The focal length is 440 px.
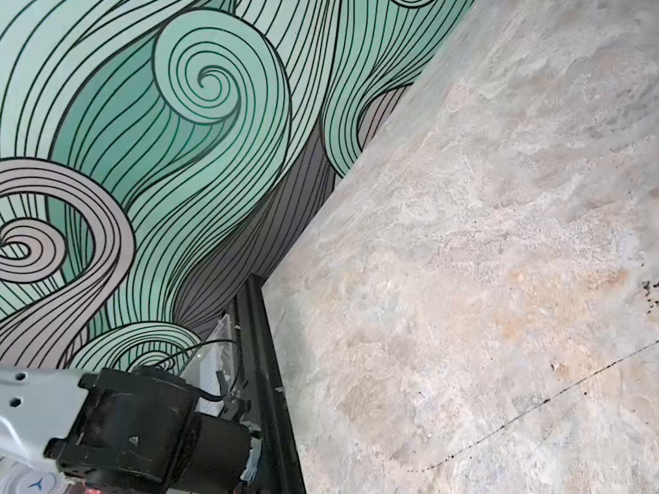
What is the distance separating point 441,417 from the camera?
11.66 inches

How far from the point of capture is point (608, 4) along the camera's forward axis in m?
0.358

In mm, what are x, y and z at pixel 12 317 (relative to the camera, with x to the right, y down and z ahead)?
(-391, 89, 702)

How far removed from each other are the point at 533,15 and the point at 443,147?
0.167 meters

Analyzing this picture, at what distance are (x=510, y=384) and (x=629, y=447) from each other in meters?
0.083

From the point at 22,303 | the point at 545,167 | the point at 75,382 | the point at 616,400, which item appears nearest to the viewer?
the point at 616,400

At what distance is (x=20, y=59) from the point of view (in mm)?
594

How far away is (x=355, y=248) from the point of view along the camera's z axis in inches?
20.34

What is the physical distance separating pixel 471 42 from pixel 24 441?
1.820ft

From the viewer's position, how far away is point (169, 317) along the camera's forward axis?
2.447 feet

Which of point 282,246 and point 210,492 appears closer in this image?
point 210,492

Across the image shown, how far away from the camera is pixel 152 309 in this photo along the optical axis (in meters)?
0.735

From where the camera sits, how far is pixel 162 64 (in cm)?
61.5

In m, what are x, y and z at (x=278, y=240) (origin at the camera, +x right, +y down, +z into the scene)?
(-0.070, -0.008, 0.729)

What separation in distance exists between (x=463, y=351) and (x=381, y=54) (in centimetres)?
47.3

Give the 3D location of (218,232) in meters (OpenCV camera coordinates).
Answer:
(-0.149, -0.017, 0.708)

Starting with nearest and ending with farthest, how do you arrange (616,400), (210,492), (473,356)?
(616,400)
(473,356)
(210,492)

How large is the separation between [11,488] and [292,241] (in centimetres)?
49.7

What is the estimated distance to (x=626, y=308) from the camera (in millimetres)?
218

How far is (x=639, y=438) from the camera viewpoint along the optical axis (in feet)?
0.598

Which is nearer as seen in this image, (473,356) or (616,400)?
(616,400)

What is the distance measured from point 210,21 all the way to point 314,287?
0.327 metres

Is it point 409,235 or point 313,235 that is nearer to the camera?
point 409,235
